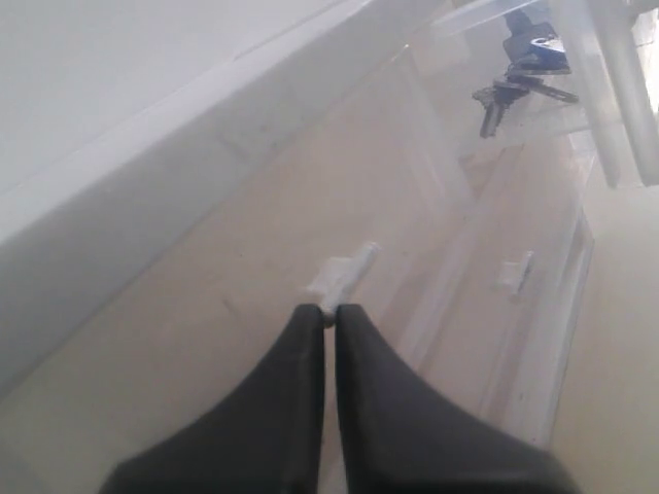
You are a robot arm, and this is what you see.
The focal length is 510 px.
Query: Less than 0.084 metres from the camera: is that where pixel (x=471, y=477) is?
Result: Yes.
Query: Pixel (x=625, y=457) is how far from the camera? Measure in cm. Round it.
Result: 25 centimetres.
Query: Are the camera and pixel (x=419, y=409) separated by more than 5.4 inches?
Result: No.
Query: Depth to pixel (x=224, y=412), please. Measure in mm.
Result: 71 millimetres.
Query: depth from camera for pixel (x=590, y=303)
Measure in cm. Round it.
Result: 34 centimetres.
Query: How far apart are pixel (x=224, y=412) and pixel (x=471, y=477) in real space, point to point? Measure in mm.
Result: 36 millimetres.
